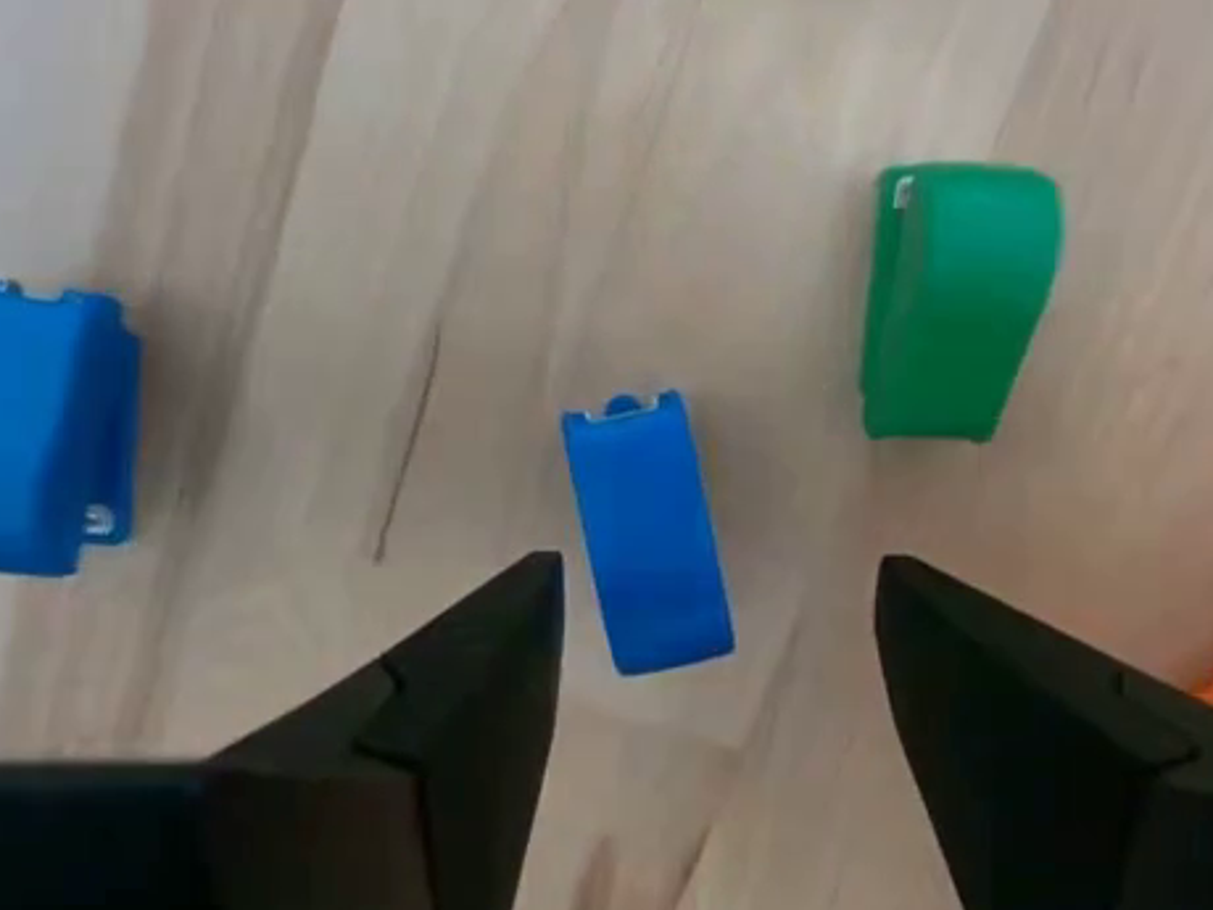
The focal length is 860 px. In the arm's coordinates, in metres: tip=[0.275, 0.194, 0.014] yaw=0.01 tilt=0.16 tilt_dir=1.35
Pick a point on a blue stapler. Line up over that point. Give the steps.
Blue stapler: pixel (25, 441)
Where the gripper would land: (726, 579)
Offset right in the image ≈ -0.089 m
Offset up in the image ≈ 0.020 m
Image right, in the arm's axes = (cos(yaw), sin(yaw)) = (cos(0.01), sin(0.01)) = (1.000, 0.010)
Image up, in the arm's axes = (-sin(yaw), cos(yaw)) = (-0.010, 1.000)
Move = offset right × image right + offset up × image up = -0.089 × (1.000, 0.010) + 0.020 × (-0.010, 1.000) = (-0.089, 0.019) m
Goal = tip + move = (0.275, 0.194) + (-0.089, 0.019) = (0.186, 0.213) m
Distance to move = √((-0.089)² + 0.019²) = 0.091 m
Lined up to begin with (within 0.02 m)? 0.091 ≥ 0.02, so no
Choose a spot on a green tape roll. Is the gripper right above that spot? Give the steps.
Green tape roll: pixel (966, 214)
Where the gripper would land: (726, 579)
Offset right in the image ≈ 0.028 m
Offset up in the image ≈ 0.048 m
Image right, in the arm's axes = (cos(yaw), sin(yaw)) = (cos(0.01), sin(0.01)) = (1.000, 0.010)
Image up, in the arm's axes = (-sin(yaw), cos(yaw)) = (-0.010, 1.000)
Move = offset right × image right + offset up × image up = 0.028 × (1.000, 0.010) + 0.048 × (-0.010, 1.000) = (0.028, 0.048) m
Goal = tip + move = (0.275, 0.194) + (0.028, 0.048) = (0.303, 0.242) m
Distance to move = √(0.028² + 0.048²) = 0.056 m
Lined up (within 0.02 m)? 0.056 ≥ 0.02, so no
